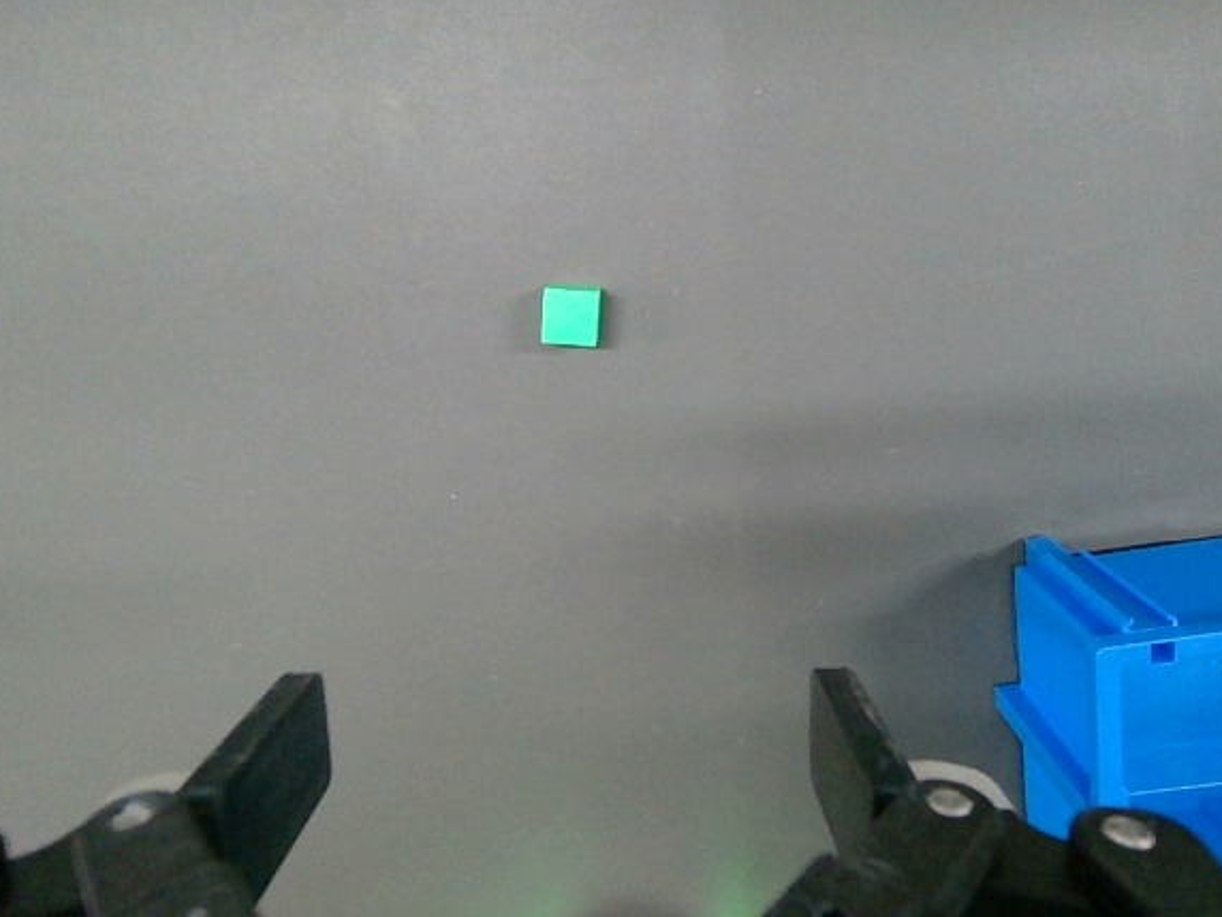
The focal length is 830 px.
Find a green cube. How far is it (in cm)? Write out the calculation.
Pixel: (573, 319)
Opposite edges: (571, 347), (575, 285)
Span in the image = √((575 - 571)² + (347 - 285)²) = 62 px
Real span ≈ 3.9 cm
Depth = focal length · real span / span in the image = 830 · 3.9 / 62 = 52.2 cm
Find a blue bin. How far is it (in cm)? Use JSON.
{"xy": [1150, 642], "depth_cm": 44.5}
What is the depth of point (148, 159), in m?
0.538
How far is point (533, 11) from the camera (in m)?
0.513
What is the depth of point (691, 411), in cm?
57.2
